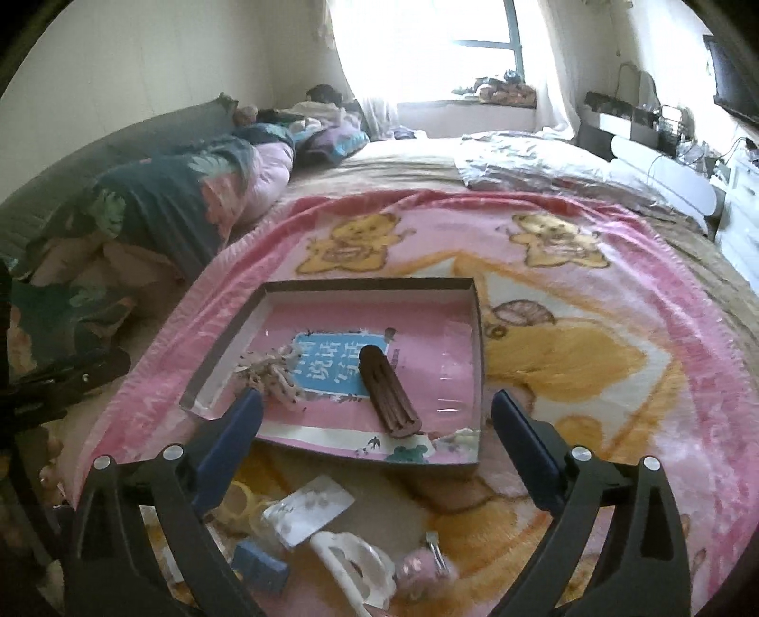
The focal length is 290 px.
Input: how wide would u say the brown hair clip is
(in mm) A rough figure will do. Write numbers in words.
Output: thirty-three millimetres
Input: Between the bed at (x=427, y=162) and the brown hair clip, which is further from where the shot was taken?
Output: the bed
